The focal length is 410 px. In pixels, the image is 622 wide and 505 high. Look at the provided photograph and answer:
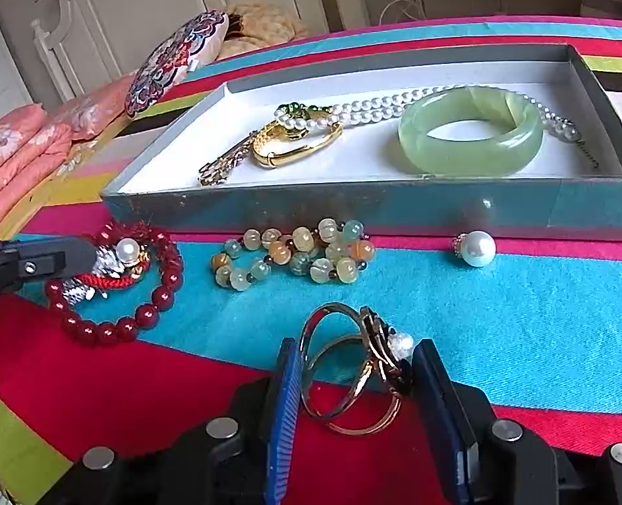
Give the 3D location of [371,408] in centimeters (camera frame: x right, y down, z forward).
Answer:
(1.9, 5.0, 12.3)

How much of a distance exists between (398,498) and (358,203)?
11.3 centimetres

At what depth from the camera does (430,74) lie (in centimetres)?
27.2

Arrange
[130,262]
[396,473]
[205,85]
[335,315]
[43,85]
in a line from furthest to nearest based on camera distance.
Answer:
[43,85] → [205,85] → [130,262] → [335,315] → [396,473]

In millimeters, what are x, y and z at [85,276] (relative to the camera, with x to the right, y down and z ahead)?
(-122, 13, 196)

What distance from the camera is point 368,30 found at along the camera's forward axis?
0.480m

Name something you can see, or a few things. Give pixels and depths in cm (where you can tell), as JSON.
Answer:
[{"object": "striped bedspread", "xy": [599, 319], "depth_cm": 11.4}, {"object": "jade bangle", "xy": [470, 132]}, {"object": "gold rings", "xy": [355, 372]}, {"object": "mixed bead bracelet", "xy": [294, 257]}]

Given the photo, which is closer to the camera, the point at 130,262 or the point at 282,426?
the point at 282,426

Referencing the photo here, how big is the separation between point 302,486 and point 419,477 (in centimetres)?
3.5

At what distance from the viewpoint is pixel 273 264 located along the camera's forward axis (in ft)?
0.618

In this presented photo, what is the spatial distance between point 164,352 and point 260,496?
0.120 meters

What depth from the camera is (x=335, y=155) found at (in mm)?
240

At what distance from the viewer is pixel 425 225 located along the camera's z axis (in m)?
0.164

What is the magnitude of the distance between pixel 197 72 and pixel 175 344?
0.543m

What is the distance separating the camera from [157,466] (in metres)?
0.070

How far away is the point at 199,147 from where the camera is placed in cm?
31.3

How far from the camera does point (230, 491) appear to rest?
0.064m

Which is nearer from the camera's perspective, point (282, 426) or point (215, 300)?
point (282, 426)
